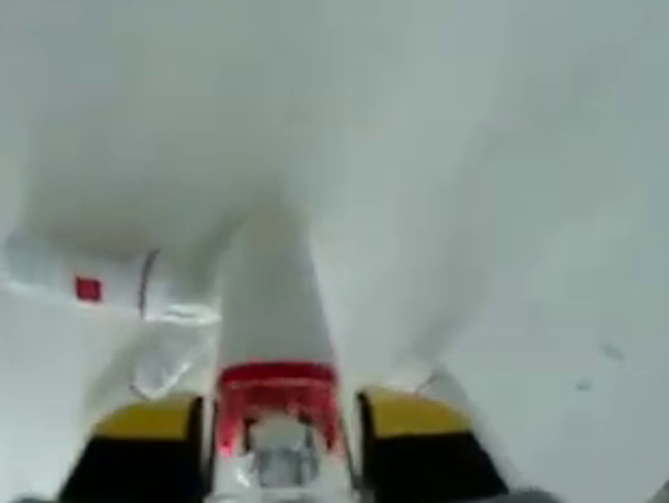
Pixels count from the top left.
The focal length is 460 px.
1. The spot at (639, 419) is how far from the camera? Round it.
17 in.
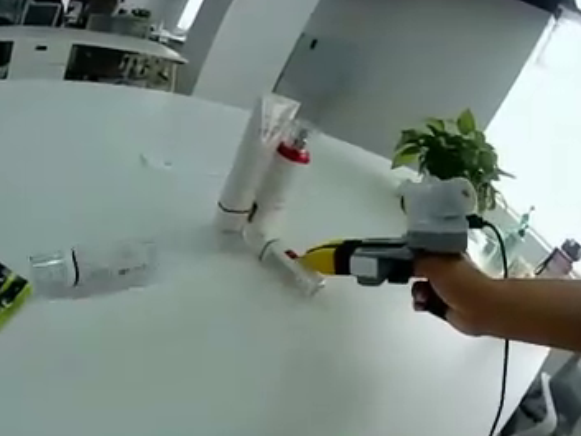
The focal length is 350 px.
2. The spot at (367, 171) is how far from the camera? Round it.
46 in.
